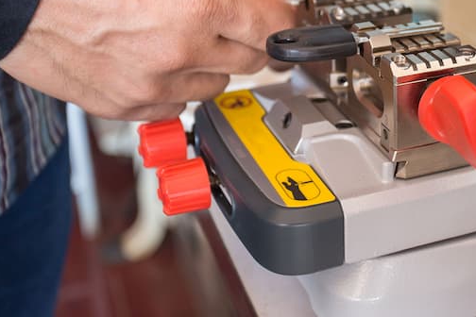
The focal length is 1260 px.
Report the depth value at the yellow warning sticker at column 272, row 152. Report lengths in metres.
0.567
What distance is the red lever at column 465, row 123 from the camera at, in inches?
19.5
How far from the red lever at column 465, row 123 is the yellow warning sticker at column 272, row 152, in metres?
0.109
